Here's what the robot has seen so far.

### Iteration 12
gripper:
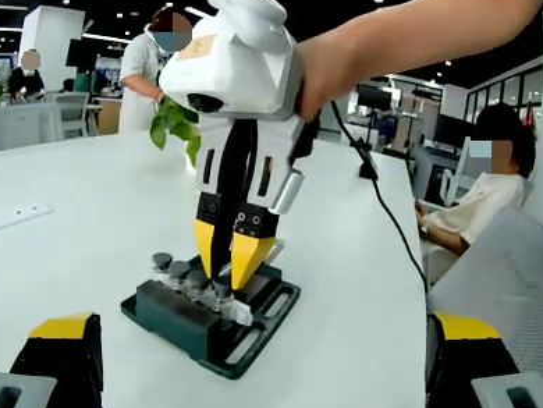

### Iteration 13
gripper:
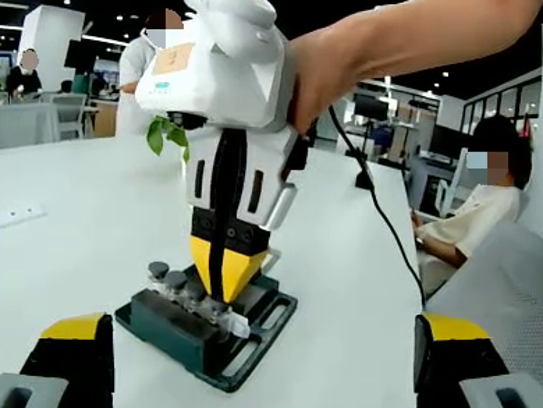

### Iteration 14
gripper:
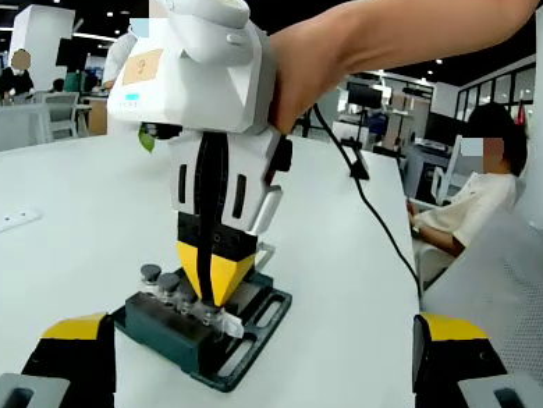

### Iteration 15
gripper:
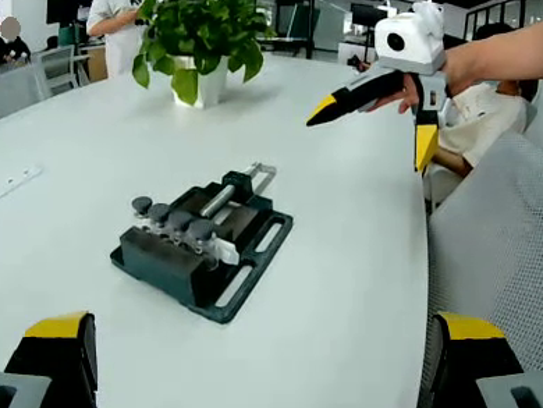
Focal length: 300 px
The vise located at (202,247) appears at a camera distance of 9.0 in.
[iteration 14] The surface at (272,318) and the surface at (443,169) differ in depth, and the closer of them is the surface at (272,318).
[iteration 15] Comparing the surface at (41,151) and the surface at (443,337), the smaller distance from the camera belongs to the surface at (443,337).
